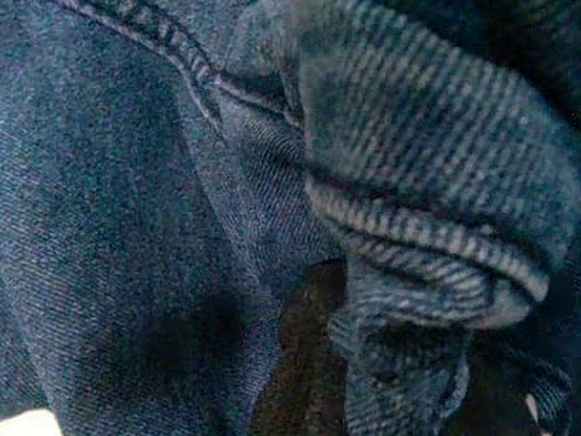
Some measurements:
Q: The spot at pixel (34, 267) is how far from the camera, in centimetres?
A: 9 cm
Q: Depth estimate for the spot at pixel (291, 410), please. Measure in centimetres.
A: 6 cm
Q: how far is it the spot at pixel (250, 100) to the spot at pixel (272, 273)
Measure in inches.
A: 1 in
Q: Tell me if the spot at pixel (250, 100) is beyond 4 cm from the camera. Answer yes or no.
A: yes
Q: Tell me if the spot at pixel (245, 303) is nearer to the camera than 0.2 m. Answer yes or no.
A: yes
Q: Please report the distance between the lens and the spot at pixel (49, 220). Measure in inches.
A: 3 in
